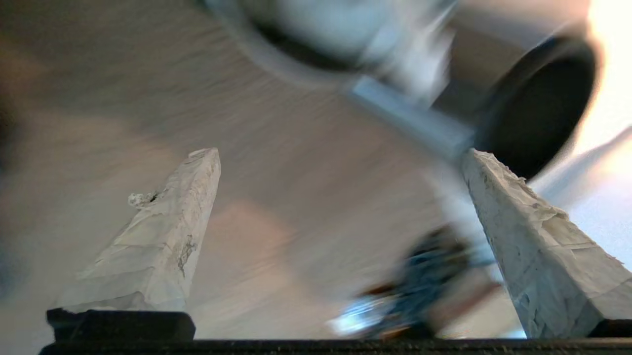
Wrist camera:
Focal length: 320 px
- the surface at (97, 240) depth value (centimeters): 57.0
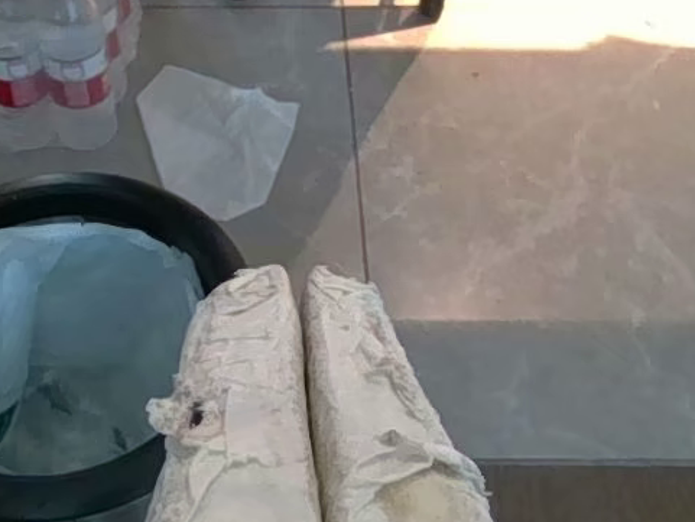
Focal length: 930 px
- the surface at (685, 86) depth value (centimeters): 116.1
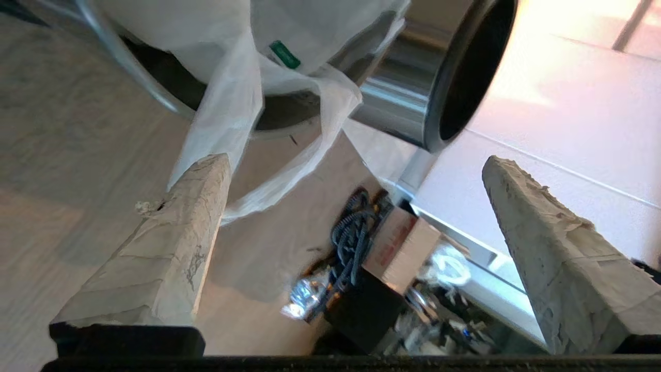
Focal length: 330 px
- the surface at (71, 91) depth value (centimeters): 36.1
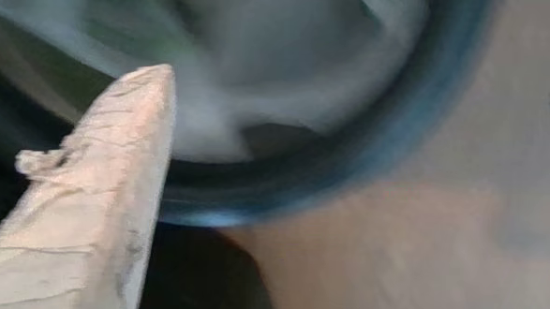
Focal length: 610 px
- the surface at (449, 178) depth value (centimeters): 59.5
